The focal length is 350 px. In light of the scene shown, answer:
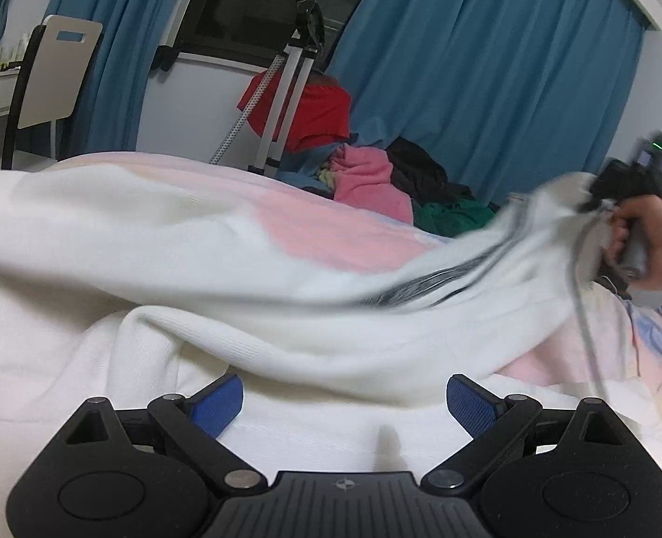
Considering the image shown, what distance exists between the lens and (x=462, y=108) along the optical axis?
1492 mm

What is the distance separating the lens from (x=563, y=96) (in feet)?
4.724

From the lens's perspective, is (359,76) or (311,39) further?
(359,76)

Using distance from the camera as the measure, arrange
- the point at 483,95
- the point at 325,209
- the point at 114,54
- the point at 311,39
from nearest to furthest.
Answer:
1. the point at 325,209
2. the point at 311,39
3. the point at 114,54
4. the point at 483,95

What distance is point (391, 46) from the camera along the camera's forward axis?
1.306m

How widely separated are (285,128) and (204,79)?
0.640m

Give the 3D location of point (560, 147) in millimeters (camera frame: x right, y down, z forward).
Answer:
(1294, -730, 1589)

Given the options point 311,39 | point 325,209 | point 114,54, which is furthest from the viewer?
point 114,54

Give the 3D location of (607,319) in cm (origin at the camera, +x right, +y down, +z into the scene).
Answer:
(61.4, 9.9, 58.7)

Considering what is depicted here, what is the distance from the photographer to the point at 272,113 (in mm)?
985

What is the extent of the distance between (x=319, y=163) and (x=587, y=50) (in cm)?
174.0

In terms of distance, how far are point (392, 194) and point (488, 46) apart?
97.2 centimetres

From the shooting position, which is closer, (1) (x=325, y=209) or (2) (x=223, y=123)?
(1) (x=325, y=209)

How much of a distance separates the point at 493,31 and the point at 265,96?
1.156 metres

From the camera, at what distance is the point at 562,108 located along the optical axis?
147.8 cm

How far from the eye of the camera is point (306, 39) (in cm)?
86.9

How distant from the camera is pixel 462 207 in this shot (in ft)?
4.208

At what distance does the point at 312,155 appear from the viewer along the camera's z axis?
4.500 feet

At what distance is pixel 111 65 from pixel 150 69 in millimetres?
209

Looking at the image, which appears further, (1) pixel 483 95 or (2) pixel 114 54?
(1) pixel 483 95

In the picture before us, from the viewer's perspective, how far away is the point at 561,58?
1340 millimetres

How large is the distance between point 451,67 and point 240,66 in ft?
3.263

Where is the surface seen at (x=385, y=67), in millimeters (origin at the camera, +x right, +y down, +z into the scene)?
(231, -911, 1356)
